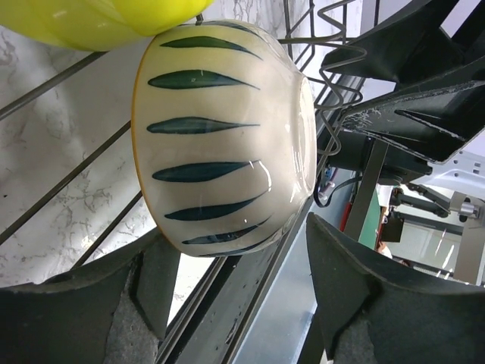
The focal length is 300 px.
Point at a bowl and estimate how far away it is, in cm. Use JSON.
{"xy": [224, 139], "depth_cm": 9.0}
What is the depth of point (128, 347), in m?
0.08
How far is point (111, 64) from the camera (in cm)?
14.0
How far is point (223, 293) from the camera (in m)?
0.29
